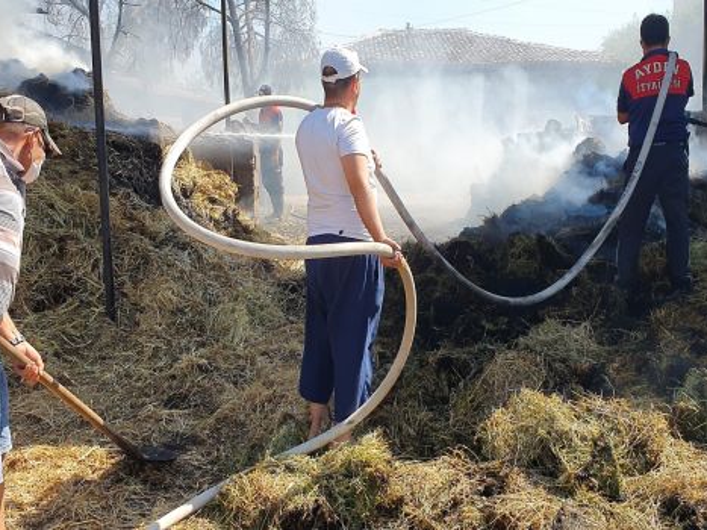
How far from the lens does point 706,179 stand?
751cm

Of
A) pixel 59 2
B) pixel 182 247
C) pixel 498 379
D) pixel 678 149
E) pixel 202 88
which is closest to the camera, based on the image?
pixel 498 379

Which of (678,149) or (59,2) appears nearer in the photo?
(678,149)

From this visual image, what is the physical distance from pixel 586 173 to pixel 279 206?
505cm

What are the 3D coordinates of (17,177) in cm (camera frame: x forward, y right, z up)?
(279, -123, 32)

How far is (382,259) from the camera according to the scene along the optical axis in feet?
10.9

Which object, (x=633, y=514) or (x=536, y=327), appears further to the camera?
(x=536, y=327)

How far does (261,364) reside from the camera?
16.5 ft

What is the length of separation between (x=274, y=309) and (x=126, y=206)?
1.55 meters

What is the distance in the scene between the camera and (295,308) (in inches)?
241

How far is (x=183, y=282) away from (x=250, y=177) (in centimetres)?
282

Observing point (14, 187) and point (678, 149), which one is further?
point (678, 149)

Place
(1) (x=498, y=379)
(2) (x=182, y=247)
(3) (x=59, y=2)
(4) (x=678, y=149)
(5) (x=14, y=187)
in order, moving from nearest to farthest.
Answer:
(5) (x=14, y=187) < (1) (x=498, y=379) < (4) (x=678, y=149) < (2) (x=182, y=247) < (3) (x=59, y=2)

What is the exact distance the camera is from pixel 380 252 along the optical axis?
3.22 meters

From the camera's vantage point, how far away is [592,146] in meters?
10.2

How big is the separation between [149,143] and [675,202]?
14.9 feet

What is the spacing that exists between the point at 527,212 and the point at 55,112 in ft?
16.2

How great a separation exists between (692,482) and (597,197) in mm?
4669

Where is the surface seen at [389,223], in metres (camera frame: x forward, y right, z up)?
(12.43, 0.60, 0.69)

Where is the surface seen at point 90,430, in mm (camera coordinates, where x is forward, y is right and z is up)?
(4106, -1424, -897)

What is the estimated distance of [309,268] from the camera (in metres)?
3.49

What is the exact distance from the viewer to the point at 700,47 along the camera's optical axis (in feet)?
102

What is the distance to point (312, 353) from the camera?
3.61m
